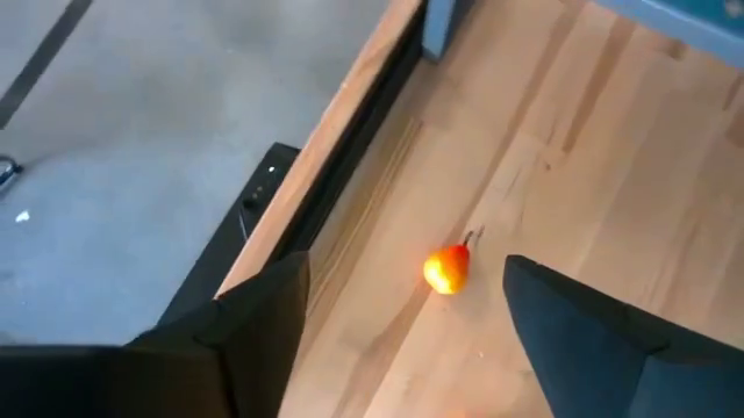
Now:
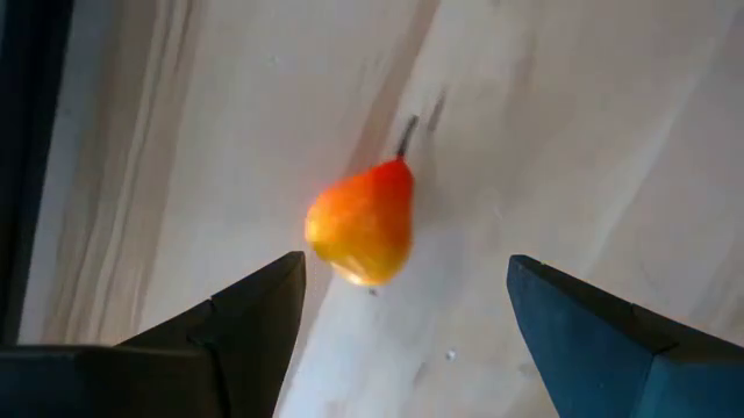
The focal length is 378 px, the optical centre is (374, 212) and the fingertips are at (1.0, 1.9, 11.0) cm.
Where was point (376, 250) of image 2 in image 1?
[452, 277]
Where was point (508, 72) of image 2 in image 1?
[514, 218]
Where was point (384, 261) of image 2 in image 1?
[454, 283]
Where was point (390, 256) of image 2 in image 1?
[458, 280]
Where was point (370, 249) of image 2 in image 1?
[449, 276]
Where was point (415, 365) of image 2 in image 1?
[462, 356]
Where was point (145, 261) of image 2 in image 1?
[347, 274]
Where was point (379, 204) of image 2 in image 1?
[456, 258]
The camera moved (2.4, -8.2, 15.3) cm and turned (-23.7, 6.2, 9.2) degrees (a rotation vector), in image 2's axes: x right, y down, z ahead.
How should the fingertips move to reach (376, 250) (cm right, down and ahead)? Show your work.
In image 1: (452, 277)
Lens distortion: small
Without the rotation = (452, 277) rotated by (23.7, -6.2, -9.2) degrees = (408, 109)
Disparity in y = 109 − 250 = -141 px
Pixels from centre = 109 − 212 = -103 px
Depth = (focal length × move down − pixels from centre × move ahead) / disparity = (378 × (-8.2) − (-103) × 15.3) / (-141) = (-3099.6 − (-1575.9)) / (-141) = -1523.7 / (-141) = 10.8 cm
Right of the camera = (x − centre x) × depth / focal length = (376 − 374) × 10.8 / 378 = 0.1 cm
Down from the camera = (y − centre y) × depth / focal length = (250 − 212) × 10.8 / 378 = 1.1 cm
Offset = (right, down, depth) − fingertips = (0.1, 1.1, 10.8) − (1.0, 1.9, 11.0) = (-0.9, -0.8, -0.2) cm
Between the fingers? yes
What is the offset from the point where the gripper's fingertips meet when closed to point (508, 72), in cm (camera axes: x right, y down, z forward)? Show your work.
In image 1: (514, 218)
Lens distortion: small
Without the rotation = (514, 218) rotated by (23.7, -6.2, -9.2) degrees = (466, 35)
Disparity in x = 466 − 508 = -42 px
Pixels from centre = 466 − 374 = 92 px
Depth = (focal length × move right − pixels from centre × move ahead) / disparity = (378 × 2.4 − 92 × 15.3) / (-42) = (907.2 − 1407.6) / (-42) = -500.4 / (-42) = 11.9 cm
Right of the camera = (x − centre x) × depth / focal length = (508 − 374) × 11.9 / 378 = 4.2 cm
Down from the camera = (y − centre y) × depth / focal length = (72 − 212) × 11.9 / 378 = -4.4 cm
Offset = (right, down, depth) − fingertips = (4.2, -4.4, 11.9) − (1.0, 1.9, 11.0) = (3.2, -6.3, 0.9) cm
Between the fingers? no
